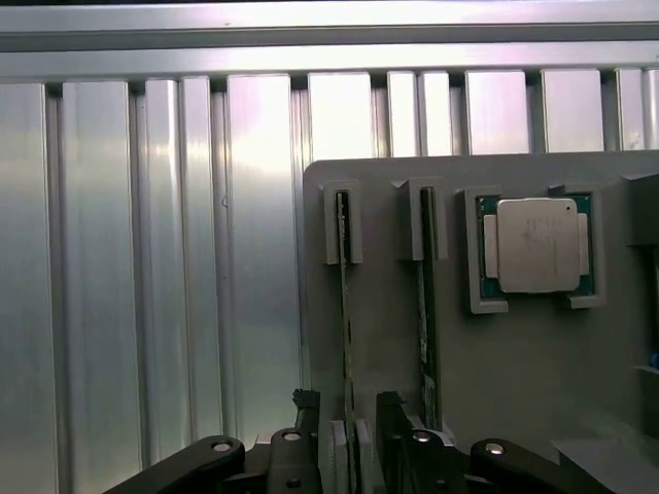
the spot at pixel (22, 368) camera depth (cm) ... 19
range to the ram at (345, 298) (cm) ... 17
sensor-to-ribbed metal worktop at (186, 257) distance (cm) ... 20
camera depth of the grey fixture at (534, 369) (cm) ... 19
Euclidean the grey fixture at (534, 369)–the silver processor chip at (534, 242) (cm) ... 6
